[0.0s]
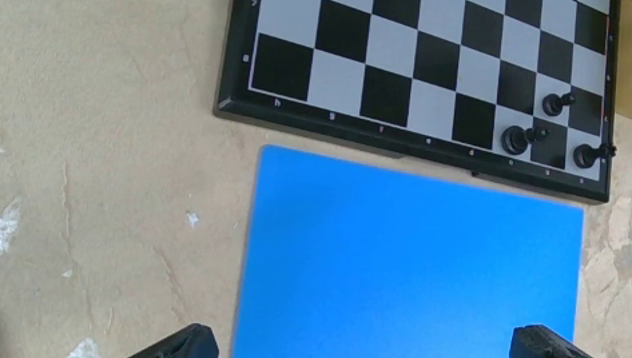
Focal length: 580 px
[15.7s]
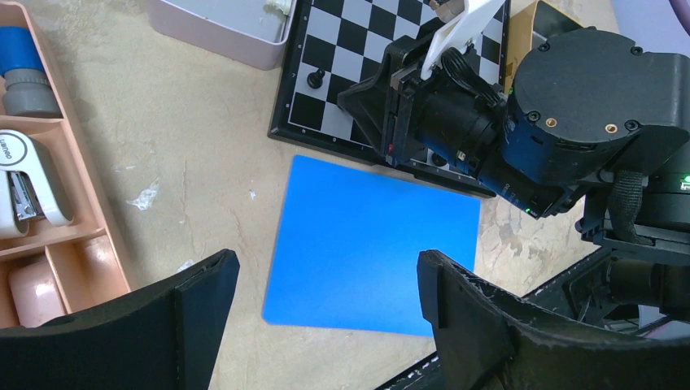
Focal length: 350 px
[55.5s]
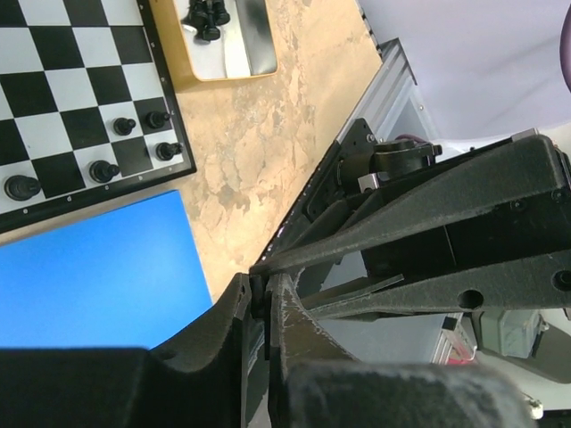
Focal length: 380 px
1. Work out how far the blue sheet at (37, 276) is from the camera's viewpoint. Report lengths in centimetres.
30 cm
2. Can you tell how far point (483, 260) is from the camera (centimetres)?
16 cm
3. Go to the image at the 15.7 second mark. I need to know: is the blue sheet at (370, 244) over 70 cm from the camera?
no
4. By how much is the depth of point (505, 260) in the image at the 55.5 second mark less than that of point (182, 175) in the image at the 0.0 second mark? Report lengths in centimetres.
17 cm
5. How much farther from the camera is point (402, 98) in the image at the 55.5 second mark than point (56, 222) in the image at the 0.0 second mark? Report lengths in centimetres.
41 cm
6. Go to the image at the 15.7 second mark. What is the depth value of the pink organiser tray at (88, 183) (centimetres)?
24 cm
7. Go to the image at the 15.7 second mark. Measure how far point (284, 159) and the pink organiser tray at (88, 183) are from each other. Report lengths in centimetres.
16 cm
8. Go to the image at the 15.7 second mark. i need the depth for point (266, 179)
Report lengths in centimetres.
33 cm
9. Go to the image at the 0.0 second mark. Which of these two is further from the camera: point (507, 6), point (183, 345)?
point (507, 6)
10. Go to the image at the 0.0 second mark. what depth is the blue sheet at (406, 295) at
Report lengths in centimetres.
34 cm
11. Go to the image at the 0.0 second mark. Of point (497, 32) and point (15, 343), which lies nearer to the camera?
point (15, 343)
